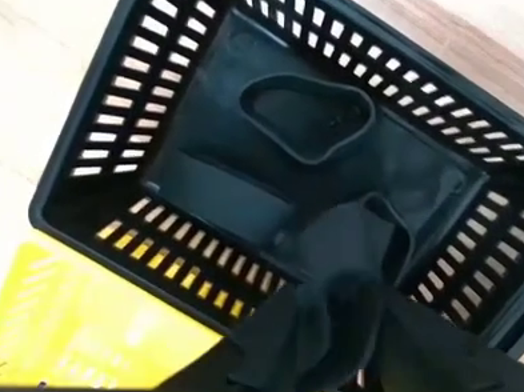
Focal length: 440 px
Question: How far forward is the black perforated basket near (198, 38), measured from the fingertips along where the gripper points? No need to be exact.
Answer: 8 centimeters

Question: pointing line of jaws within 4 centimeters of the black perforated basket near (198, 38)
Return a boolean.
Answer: False

